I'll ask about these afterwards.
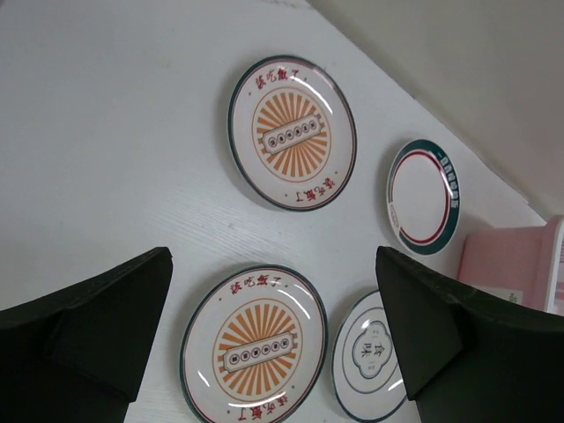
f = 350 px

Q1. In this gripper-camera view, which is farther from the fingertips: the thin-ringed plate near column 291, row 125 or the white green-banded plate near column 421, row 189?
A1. white green-banded plate

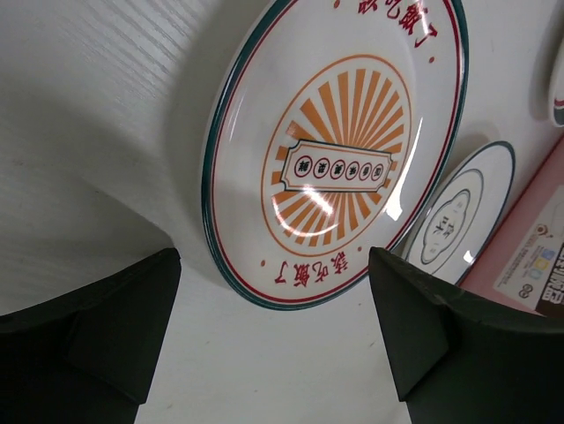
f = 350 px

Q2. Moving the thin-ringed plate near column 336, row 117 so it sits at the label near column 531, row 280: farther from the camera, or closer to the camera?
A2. farther

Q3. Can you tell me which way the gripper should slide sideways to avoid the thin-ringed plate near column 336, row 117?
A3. left

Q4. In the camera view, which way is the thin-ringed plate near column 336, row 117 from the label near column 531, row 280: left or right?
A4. left

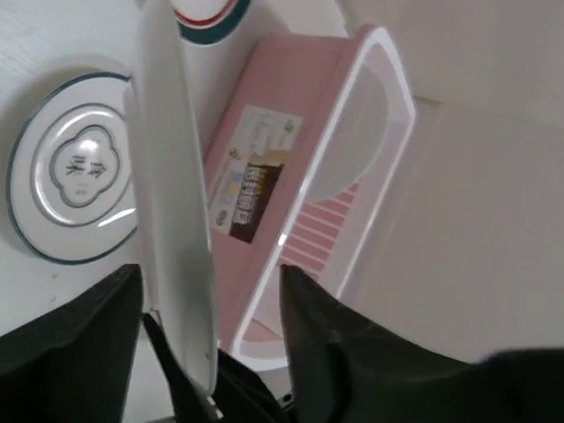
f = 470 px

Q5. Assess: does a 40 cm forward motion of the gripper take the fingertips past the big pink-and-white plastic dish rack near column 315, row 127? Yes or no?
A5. yes

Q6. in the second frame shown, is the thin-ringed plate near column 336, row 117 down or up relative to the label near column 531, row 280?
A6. up

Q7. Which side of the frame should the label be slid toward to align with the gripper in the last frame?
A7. left

